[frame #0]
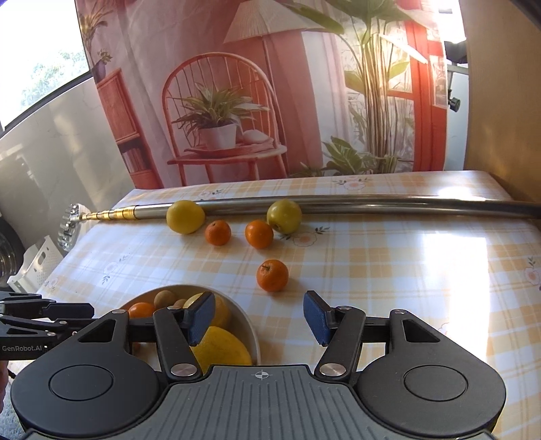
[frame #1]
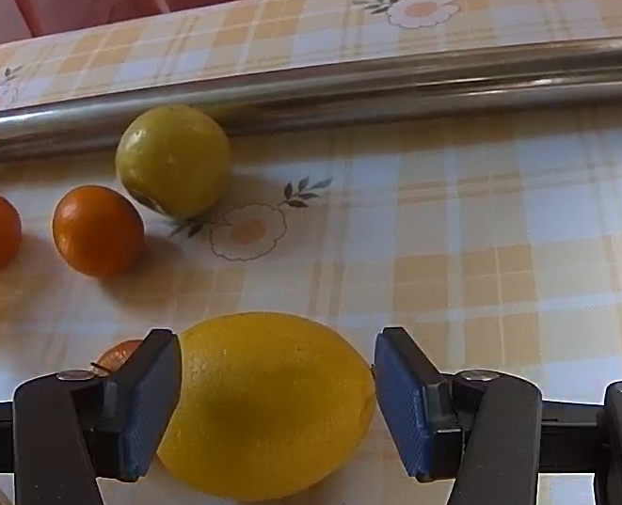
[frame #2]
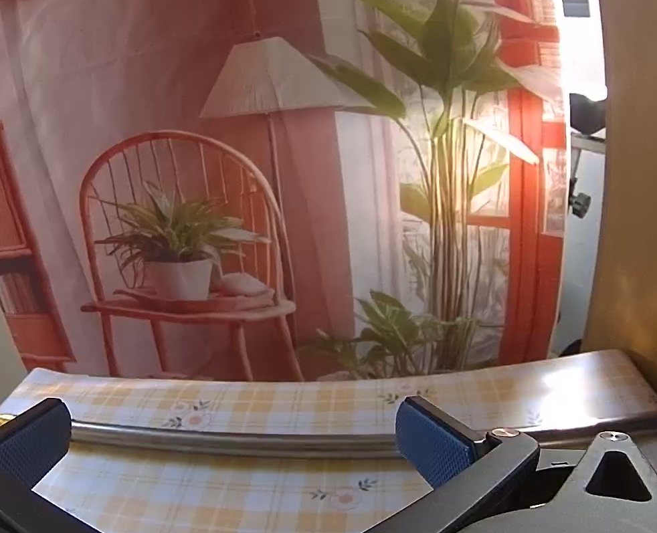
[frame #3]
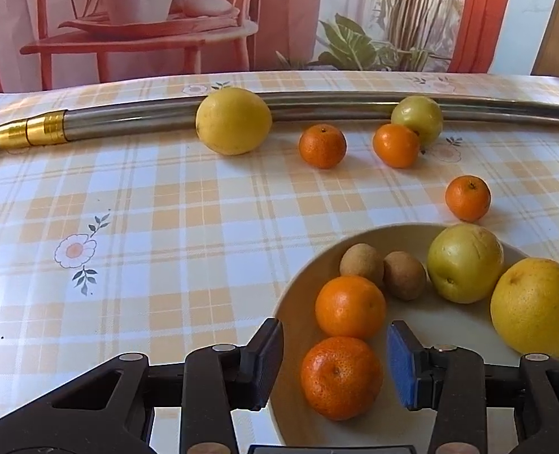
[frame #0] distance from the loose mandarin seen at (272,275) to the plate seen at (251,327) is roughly 6.6 cm
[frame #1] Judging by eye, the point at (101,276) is 27.7 cm from the camera.
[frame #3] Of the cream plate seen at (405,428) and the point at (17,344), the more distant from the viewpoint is the point at (17,344).
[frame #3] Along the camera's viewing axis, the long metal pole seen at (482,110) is 40.0 cm out.
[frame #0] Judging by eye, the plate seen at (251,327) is 21.3 cm from the camera.
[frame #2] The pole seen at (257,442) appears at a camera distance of 51.9 cm.
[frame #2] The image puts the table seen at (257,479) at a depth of 50.0 cm.
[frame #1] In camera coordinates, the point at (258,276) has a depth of 26.4 cm.
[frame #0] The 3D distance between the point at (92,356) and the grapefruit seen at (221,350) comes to 13.0 cm.
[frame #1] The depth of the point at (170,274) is 27.5 cm.
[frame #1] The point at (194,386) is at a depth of 18.0 cm.
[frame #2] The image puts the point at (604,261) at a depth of 65.8 cm.
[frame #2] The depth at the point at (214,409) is 61.6 cm.
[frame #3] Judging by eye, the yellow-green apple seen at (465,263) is 21.7 cm from the camera.
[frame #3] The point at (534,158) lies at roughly 37.2 cm from the camera.
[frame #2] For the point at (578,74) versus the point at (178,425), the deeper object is the point at (578,74).
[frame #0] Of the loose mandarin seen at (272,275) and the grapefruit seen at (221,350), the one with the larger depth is the loose mandarin.
